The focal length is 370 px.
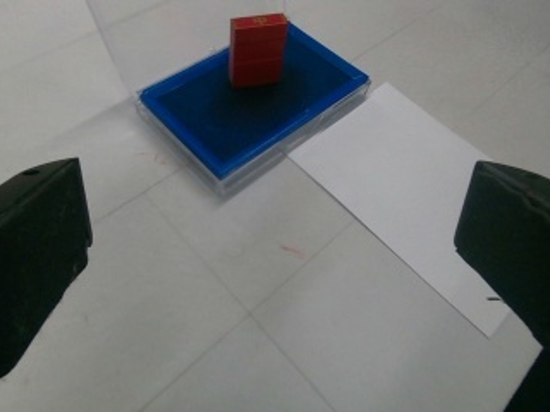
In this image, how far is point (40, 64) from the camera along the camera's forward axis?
255 mm

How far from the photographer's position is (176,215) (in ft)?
0.673

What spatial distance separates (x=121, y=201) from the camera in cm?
20.5

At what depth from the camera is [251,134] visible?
0.223 meters

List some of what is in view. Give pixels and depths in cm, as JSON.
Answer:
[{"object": "red block", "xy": [258, 50], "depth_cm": 22.1}]

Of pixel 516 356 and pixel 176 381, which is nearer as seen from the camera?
pixel 176 381

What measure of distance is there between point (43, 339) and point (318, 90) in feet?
0.695

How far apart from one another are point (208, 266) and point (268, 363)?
5.5cm

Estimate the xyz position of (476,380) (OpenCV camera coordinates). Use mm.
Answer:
(94, 81, 180)

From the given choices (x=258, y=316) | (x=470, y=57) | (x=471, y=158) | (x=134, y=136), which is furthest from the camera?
(x=470, y=57)

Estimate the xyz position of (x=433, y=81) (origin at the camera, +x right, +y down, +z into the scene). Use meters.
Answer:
(0.120, -0.095, 0.291)

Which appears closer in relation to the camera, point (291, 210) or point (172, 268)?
point (172, 268)

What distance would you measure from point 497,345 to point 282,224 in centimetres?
12.2

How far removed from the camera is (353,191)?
8.95 inches

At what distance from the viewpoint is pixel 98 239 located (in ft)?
0.629

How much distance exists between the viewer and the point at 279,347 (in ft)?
0.575

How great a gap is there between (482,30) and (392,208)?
0.220 m

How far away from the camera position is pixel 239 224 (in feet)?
0.678
